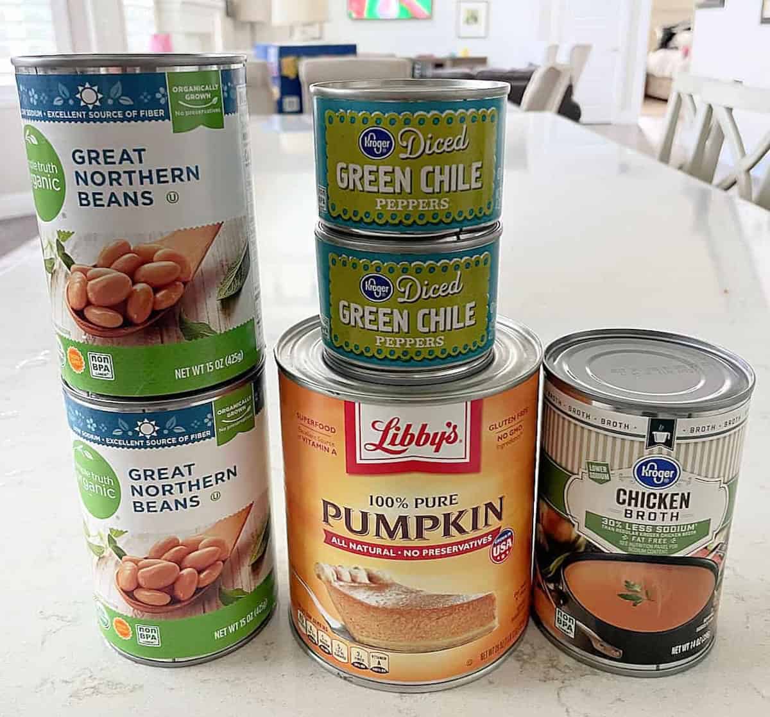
I'm curious how long the metal can lid near column 466, row 388 is. Round it. Reply in plain English. Probably 10 cm.
For a two-finger grasp, how wide is the small green chile can near column 409, row 153? Round it. Reply in plain English. Roughly 7 cm.
Range to the small green chile can near column 409, row 153? Round it. Reply in plain English. The camera is 47 cm from the small green chile can near column 409, row 153.
Need depth of the metal can lid near column 466, row 388 from the camera. Round it. Reply in plain English. The metal can lid near column 466, row 388 sits about 49 cm away.
Kindly provide the distance between the small green chile can near column 409, row 153 and the metal can lid near column 466, row 388. Round it. Reply in plain English. Just about 9 cm.
